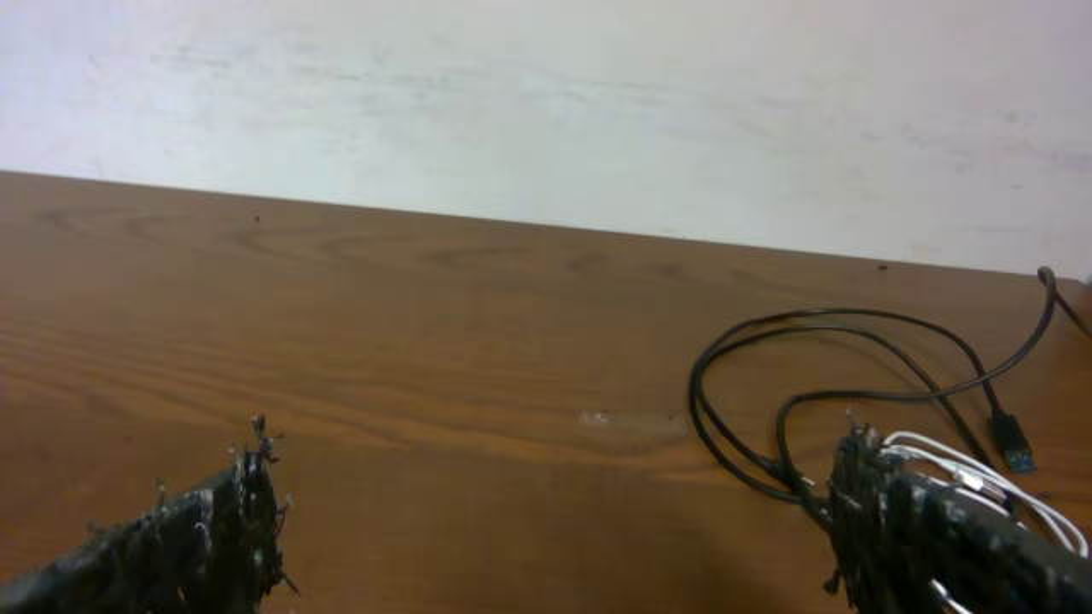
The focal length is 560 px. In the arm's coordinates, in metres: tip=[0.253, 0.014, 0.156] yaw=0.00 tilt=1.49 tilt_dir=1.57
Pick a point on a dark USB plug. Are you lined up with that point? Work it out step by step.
Dark USB plug: pixel (1010, 440)
Where the gripper would land if it went straight down: below the picture
Offset right in the picture ≈ 0.310 m
Offset up in the picture ≈ 0.204 m
Picture right, in the arm's axes = (cos(yaw), sin(yaw)) = (cos(0.00), sin(0.00)) = (1.000, 0.000)
Picture up, in the arm's axes = (-sin(yaw), cos(yaw)) = (0.000, 1.000)
Move = offset right * picture right + offset up * picture up = 0.310 * (1.000, 0.000) + 0.204 * (0.000, 1.000) = (0.310, 0.204) m
New position = tip + move = (0.253, 0.014) + (0.310, 0.204) = (0.563, 0.218) m
Distance to move = sqrt(0.310^2 + 0.204^2) = 0.371 m
Lined up (within 0.02 m)? 0.371 >= 0.02, so no
